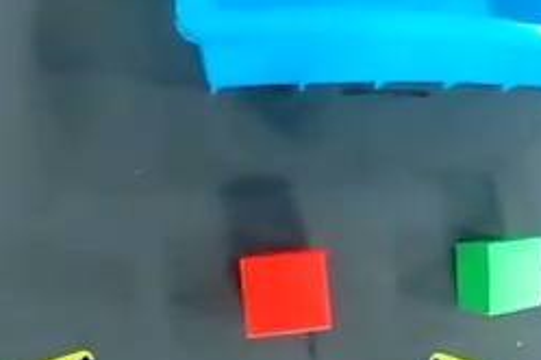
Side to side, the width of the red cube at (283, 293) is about 3.1 centimeters.
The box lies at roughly 15.8 centimeters from the camera.
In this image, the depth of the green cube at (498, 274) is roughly 16.0 centimeters.
